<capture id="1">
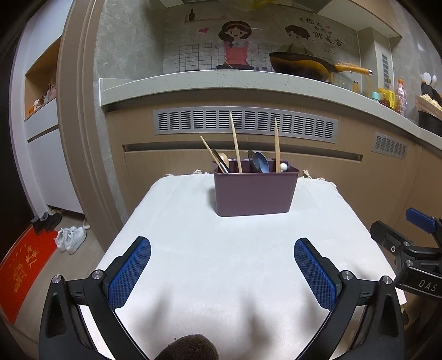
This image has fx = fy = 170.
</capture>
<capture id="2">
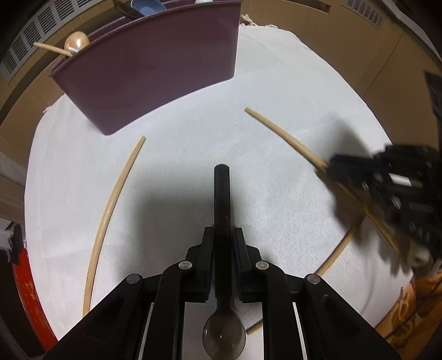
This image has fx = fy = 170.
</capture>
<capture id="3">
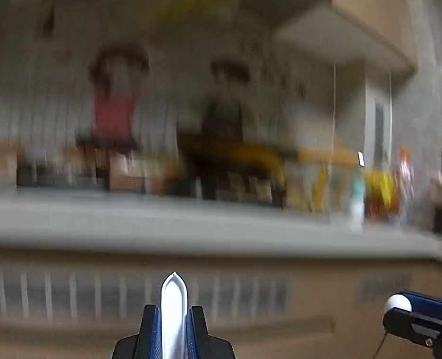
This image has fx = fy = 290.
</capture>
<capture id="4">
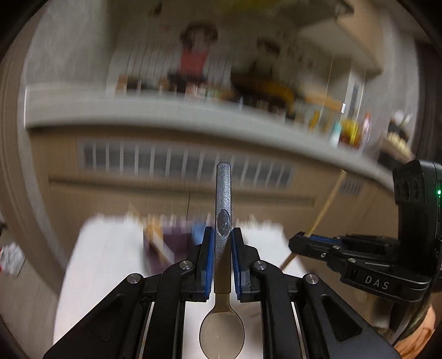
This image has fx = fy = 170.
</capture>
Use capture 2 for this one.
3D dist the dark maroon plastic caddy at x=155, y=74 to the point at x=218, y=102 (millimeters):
74
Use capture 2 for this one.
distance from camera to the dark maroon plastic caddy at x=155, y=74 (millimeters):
123
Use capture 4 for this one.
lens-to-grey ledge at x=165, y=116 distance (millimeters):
297
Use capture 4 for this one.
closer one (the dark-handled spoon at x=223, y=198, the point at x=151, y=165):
dark-handled spoon at x=223, y=198
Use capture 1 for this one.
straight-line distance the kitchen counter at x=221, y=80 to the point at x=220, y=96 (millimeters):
50
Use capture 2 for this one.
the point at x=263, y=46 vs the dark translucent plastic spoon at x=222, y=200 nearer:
dark translucent plastic spoon at x=222, y=200
